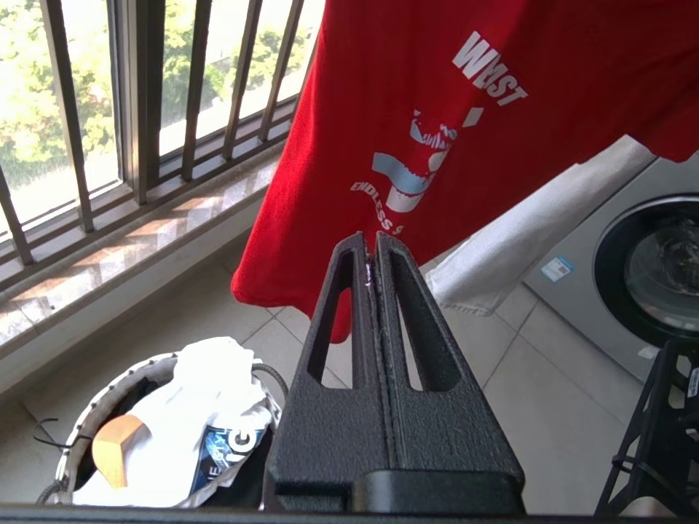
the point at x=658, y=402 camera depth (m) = 0.5
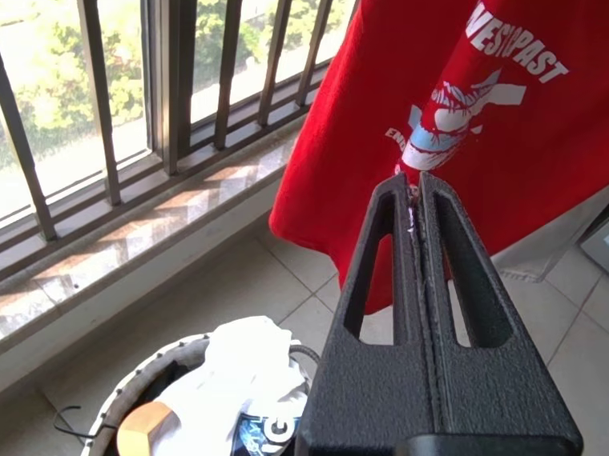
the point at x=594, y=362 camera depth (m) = 1.4
